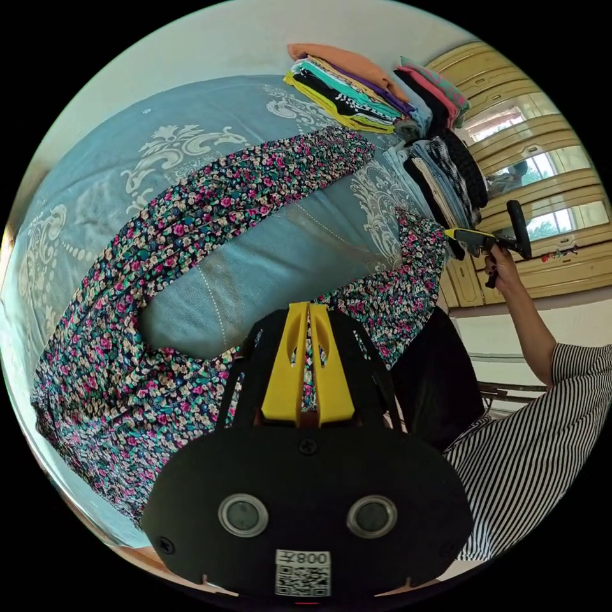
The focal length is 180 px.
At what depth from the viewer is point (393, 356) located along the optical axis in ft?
1.026

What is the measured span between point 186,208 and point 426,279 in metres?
0.491

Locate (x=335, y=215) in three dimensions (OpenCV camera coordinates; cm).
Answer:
(5.4, -18.4, 31.9)

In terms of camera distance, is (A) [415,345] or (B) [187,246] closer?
(B) [187,246]

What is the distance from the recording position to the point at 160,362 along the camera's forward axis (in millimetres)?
188

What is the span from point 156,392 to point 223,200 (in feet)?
0.933

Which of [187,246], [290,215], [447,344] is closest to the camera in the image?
[187,246]

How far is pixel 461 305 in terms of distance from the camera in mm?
1427

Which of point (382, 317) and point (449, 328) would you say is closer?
point (382, 317)

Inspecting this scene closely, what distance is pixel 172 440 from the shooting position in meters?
0.178

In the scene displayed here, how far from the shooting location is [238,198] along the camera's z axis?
23.1 centimetres

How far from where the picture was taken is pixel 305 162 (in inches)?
11.17

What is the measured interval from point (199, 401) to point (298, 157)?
0.455 metres

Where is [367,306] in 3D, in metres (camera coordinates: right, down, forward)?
(0.105, -0.008, 0.302)

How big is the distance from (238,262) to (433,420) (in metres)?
0.524

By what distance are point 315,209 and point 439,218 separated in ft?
1.487

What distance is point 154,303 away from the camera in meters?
0.195

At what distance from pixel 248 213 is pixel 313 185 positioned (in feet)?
0.458

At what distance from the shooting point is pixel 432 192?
1.337ft

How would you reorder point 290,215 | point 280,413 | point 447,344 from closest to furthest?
point 280,413
point 290,215
point 447,344

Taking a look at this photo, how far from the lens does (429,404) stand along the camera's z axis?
337mm

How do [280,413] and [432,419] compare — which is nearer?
[280,413]

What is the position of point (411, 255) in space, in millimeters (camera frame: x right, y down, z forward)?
(250, -133, 379)
